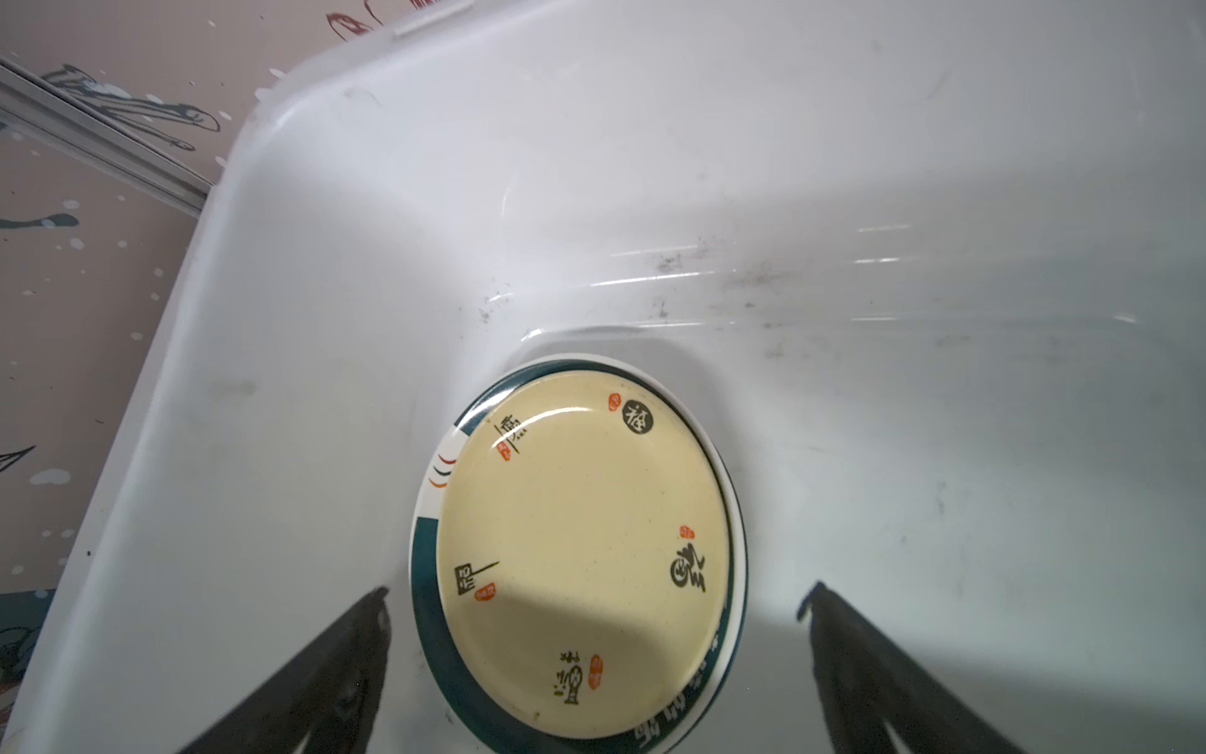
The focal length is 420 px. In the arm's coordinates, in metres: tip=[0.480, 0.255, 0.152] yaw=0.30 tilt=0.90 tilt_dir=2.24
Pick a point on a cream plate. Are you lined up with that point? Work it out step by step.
Cream plate: at (581, 555)
Going straight down, the gripper lands at: (695, 574)
Error right in the image: about -0.058 m
Error up in the image: about 0.006 m
Image right, in the arm's axes = (cos(yaw), sin(yaw)) = (cos(0.30), sin(0.30)) = (0.955, 0.296)
Image up, in the arm's axes = (-sin(yaw), cos(yaw)) = (-0.296, 0.955)
Move = error right * image right + error up * image up = -0.058 * (0.955, 0.296) + 0.006 * (-0.296, 0.955) = (-0.057, -0.011) m
Goal = tip + move = (0.480, 0.255) + (-0.057, -0.011) = (0.423, 0.244) m
Length of the move = sqrt((-0.057)^2 + (-0.011)^2) = 0.058 m
Lined up (within 0.02 m)? 0.058 >= 0.02, so no
